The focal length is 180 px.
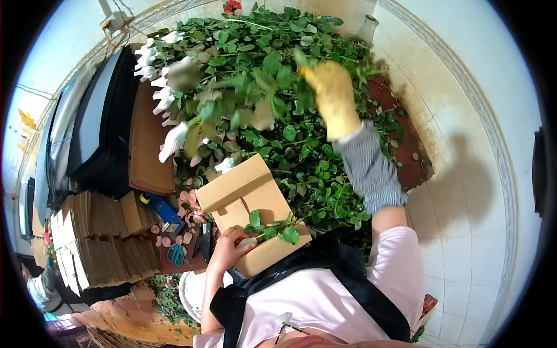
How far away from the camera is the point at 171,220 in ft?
1.856

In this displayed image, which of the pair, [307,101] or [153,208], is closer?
[307,101]

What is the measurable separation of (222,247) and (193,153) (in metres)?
0.252

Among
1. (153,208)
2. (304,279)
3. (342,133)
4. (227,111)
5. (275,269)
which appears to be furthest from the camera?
(153,208)

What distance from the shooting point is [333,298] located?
19.2 cm

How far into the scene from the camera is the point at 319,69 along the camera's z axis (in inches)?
11.94

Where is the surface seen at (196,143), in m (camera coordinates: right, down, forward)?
(-0.125, -0.047, 0.262)

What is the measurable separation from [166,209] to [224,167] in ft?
0.974

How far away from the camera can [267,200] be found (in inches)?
19.73

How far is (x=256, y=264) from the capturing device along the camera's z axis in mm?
421

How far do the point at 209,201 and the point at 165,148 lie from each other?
0.719 ft

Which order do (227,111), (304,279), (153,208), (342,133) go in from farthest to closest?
(153,208)
(342,133)
(227,111)
(304,279)

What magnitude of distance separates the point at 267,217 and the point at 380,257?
1.082 feet

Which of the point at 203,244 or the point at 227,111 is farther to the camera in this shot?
the point at 203,244

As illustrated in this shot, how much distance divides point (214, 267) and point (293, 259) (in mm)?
231

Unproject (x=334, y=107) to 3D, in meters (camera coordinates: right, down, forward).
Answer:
(0.108, -0.118, 0.297)

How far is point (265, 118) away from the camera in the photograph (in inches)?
10.07

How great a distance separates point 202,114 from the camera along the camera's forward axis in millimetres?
252

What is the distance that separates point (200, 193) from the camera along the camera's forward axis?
46.7 centimetres

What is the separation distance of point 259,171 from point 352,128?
25.9 cm

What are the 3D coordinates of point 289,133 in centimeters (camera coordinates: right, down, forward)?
(4.9, -13.3, 59.2)

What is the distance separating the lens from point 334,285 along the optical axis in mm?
214

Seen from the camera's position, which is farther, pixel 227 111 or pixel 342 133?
pixel 342 133
